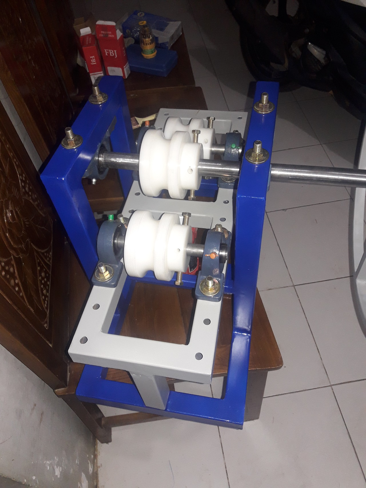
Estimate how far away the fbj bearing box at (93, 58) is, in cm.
139.5
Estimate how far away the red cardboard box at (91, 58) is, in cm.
139.5
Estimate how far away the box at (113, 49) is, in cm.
137.5
